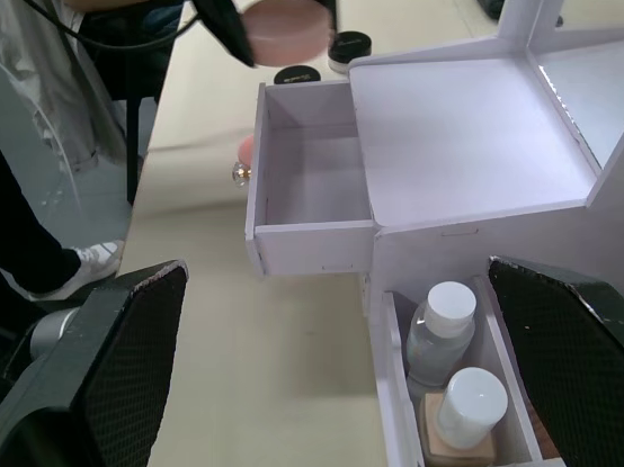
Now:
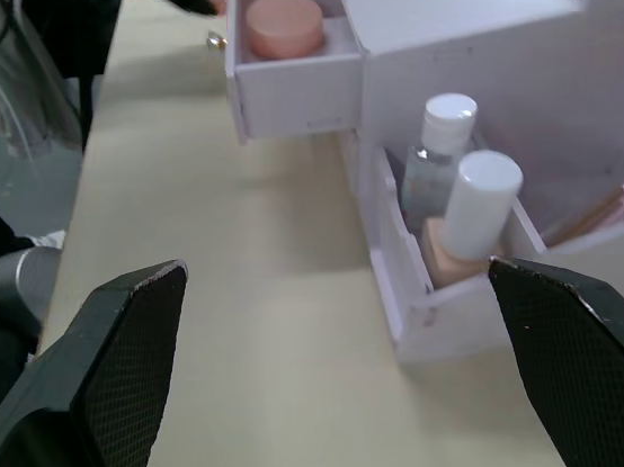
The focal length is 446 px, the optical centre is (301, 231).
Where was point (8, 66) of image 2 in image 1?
[63, 89]
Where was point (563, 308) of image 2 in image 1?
on the gripper
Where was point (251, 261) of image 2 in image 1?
[266, 377]
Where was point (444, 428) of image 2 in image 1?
out of view
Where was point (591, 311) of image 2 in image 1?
on the gripper
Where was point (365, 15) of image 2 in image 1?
[384, 175]
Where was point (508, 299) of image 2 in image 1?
on the gripper
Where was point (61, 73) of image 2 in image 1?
[110, 96]
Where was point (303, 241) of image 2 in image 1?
[315, 360]
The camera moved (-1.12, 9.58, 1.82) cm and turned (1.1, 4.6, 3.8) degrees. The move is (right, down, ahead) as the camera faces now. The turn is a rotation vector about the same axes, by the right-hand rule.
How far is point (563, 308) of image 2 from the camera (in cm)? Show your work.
Same point in image 1: it moves with the camera, so can't triangulate
Depth ≈ 7.6 cm
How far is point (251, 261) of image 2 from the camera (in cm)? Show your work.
Same point in image 1: (266, 377)
Lens distortion: small
With the camera's turn undone = (266, 377) rotated by (-1.1, -4.6, -3.8) degrees = (240, 391)
Disparity in y = 391 − 261 = 130 px
Pixels from centre = 391 − 231 = 160 px
Depth = (focal length × move down − pixels from centre × move ahead) ÷ disparity = (446 × 9.58 − 160 × 1.82) ÷ 130 = (4272.68 − 291.2) ÷ 130 = 3981.48 ÷ 130 = 30.6 cm
